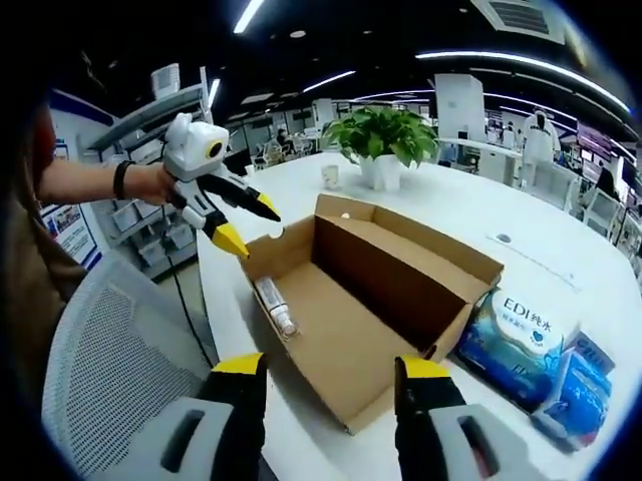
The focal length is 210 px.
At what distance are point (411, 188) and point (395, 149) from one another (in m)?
0.190

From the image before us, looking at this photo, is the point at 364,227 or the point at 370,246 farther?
the point at 364,227

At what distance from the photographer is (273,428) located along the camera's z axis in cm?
17.0

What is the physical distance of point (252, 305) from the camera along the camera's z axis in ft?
1.100

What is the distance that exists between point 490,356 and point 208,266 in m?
0.564

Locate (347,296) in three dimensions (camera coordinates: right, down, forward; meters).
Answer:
(0.027, 0.057, 0.321)

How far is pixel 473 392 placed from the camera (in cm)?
16.2

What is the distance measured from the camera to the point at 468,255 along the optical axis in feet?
0.967

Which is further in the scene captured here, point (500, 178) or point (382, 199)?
point (500, 178)

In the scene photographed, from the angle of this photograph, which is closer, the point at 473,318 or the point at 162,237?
the point at 473,318

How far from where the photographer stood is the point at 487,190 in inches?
25.37

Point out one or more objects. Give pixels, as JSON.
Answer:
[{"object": "mesh chair", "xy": [110, 351]}]

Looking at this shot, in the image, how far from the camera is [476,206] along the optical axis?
528mm

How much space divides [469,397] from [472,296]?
0.119m

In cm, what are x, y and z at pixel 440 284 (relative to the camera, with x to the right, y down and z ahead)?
(11.2, 2.6, 19.4)

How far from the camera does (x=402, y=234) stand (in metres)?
0.400

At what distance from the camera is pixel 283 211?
65.1 centimetres

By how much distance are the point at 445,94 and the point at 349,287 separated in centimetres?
588.6
